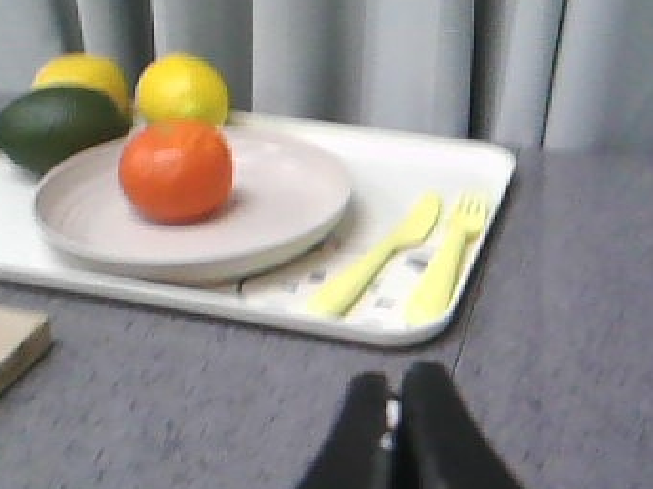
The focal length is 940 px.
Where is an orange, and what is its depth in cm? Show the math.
Location: (176, 166)
Opposite edges: (118, 172), (231, 172)
Apparent size = 231 - 118 = 113 px
Real size: about 6.8 cm
Depth = focal length * real size / apparent size = 940 * 6.8 / 113 = 56.6 cm
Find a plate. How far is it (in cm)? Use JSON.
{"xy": [290, 195], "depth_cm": 65.1}
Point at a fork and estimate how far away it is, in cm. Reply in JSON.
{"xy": [467, 217], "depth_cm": 60.9}
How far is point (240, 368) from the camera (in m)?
0.47
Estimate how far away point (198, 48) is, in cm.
81.6
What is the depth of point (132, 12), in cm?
82.5
